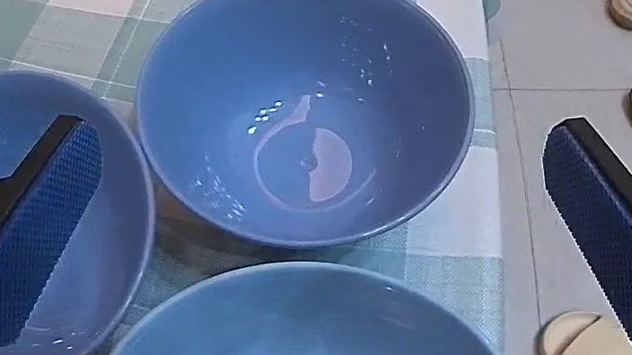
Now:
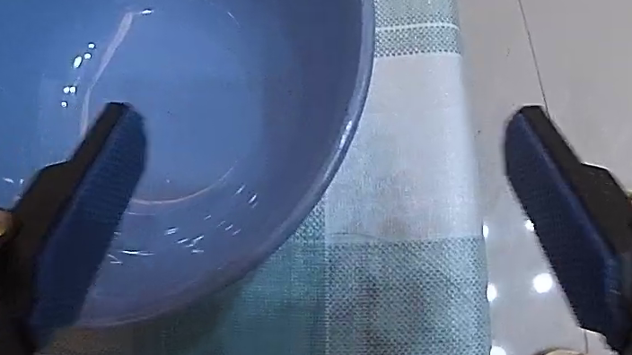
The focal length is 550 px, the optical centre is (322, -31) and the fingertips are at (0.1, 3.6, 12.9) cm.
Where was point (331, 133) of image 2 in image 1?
[434, 181]
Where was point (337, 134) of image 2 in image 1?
[438, 183]
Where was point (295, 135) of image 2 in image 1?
[398, 181]
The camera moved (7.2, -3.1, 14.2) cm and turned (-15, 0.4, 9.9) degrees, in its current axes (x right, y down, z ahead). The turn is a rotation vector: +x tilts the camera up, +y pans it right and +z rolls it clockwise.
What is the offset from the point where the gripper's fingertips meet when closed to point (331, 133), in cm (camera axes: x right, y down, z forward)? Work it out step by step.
Match in image 1: (434, 181)
Lens distortion: too large to triangulate
Depth by eye ≈ 14.9 cm
Right of the camera ≈ 0.2 cm
Down from the camera ≈ 4.6 cm
From the fingertips = (right, down, depth) - fingertips = (0.2, 4.6, 14.9) - (0.1, 3.6, 12.9) = (0.1, 1.0, 2.0) cm
Is that point where the fingertips would close? no
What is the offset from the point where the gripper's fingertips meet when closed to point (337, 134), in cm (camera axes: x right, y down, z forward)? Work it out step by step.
Match in image 1: (438, 183)
Lens distortion: too large to triangulate
Depth by eye ≈ 14.2 cm
Right of the camera = (x - centre x) * depth / focal length = (337 - 322) * 14.2 / 550 = 0.4 cm
Down from the camera = (y - centre y) * depth / focal length = (134 - (-31)) * 14.2 / 550 = 4.3 cm
From the fingertips = (right, down, depth) - fingertips = (0.4, 4.3, 14.2) - (0.1, 3.6, 12.9) = (0.3, 0.7, 1.3) cm
Is that point where the fingertips would close? maybe
